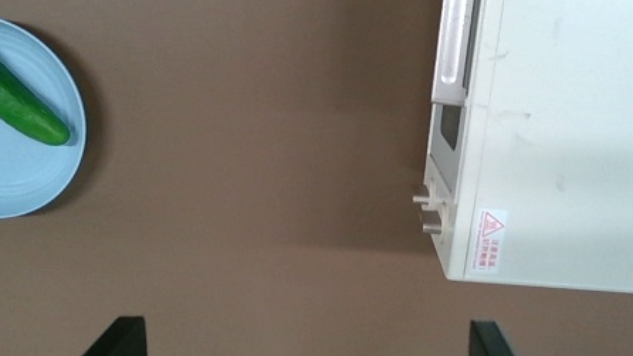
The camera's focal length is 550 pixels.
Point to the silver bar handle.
460,17

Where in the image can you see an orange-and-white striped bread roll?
not in view

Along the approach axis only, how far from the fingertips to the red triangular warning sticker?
around 0.272 meters

